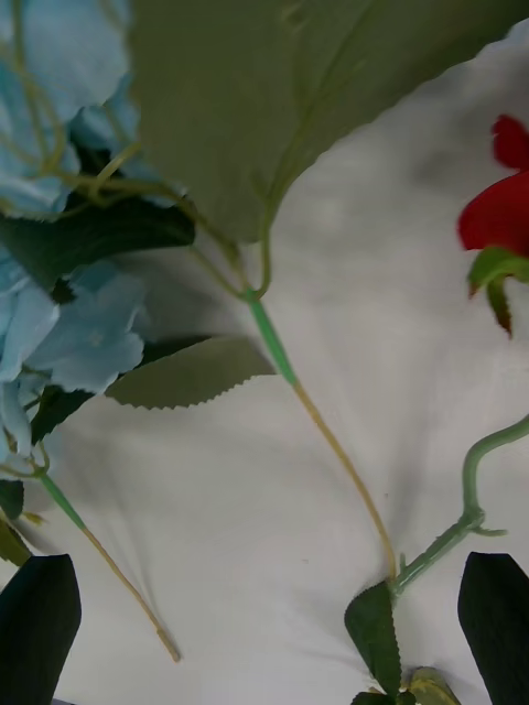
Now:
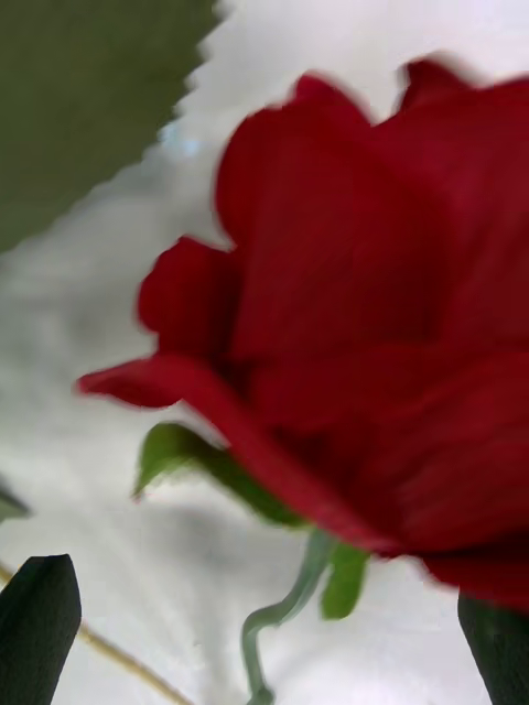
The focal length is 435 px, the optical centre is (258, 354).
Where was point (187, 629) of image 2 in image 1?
[382, 482]
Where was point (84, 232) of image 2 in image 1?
[377, 130]
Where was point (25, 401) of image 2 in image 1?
[294, 274]
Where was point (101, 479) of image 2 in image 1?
[341, 342]
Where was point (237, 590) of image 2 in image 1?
[435, 448]
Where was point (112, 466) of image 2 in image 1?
[353, 331]
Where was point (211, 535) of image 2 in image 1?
[424, 395]
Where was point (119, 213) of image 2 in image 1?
[410, 112]
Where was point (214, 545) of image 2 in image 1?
[424, 404]
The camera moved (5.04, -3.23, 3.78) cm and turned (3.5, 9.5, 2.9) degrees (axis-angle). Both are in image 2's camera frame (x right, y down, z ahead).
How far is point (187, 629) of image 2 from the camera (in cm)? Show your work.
In image 1: (382, 482)
Lens distortion: small
Without the rotation = (382, 482) rotated by (-3.5, -9.5, -2.9) degrees = (315, 502)
Shift in x = 315 - 187 = 128 px
Pixels from centre = 315 - 258 = 57 px
Depth = (focal length · move right - pixels from centre · move ahead) / shift = (435 · 5.04 - 57 · 3.78) / 128 = (2192.4 - 215.46) / 128 = 1976.94 / 128 = 15.4 cm
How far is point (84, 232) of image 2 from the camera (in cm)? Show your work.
In image 1: (377, 130)
Lens distortion: small
Without the rotation = (377, 130) rotated by (-3.5, -9.5, -2.9) degrees = (290, 165)
Shift in x = 290 - 84 = 206 px
Pixels from centre = 290 - 258 = 32 px
Depth = (focal length · move right - pixels from centre · move ahead) / shift = (435 · 5.04 - 32 · 3.78) / 206 = (2192.4 - 120.96) / 206 = 2071.44 / 206 = 10.1 cm
